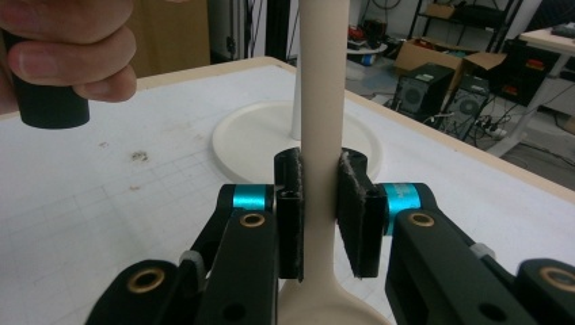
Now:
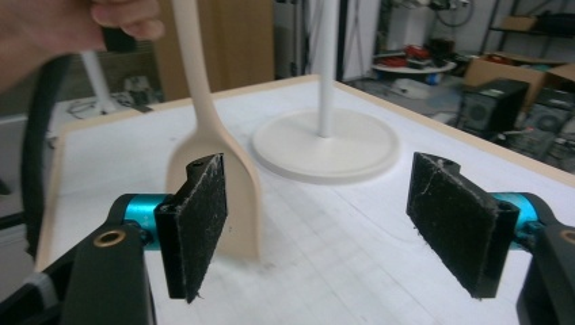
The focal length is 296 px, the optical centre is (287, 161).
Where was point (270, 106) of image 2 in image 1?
[224, 97]
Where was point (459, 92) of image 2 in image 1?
[391, 74]
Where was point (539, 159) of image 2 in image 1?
[460, 139]
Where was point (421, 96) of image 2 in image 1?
[357, 77]
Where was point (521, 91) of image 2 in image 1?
[447, 76]
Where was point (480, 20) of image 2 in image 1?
[409, 5]
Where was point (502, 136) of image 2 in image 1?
[433, 118]
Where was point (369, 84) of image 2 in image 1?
hidden
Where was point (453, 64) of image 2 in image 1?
[385, 46]
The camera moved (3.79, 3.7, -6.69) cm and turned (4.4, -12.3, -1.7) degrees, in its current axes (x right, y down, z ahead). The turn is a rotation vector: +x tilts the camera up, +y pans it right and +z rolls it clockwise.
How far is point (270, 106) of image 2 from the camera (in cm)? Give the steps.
Match in image 1: (224, 97)
Lens distortion: small
Without the rotation = (224, 97) rotated by (-4.4, 12.3, 1.7) degrees = (290, 121)
Disparity in x = 290 - 270 = 20 px
Pixels from centre = 290 - 287 = 3 px
Depth = (focal length * move right - pixels from centre * move ahead) / disparity = (296 * 3.79 - 3 * (-6.69)) / 20 = (1121.84 - (-20.07)) / 20 = 1141.91 / 20 = 57.1 cm
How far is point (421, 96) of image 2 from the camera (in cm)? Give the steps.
Match in image 1: (357, 77)
Lens distortion: small
Without the rotation = (357, 77) rotated by (-4.4, 12.3, 1.7) degrees = (429, 99)
Disparity in x = 429 - 421 = 8 px, too small to triangulate
Estimated depth: about 247.1 cm
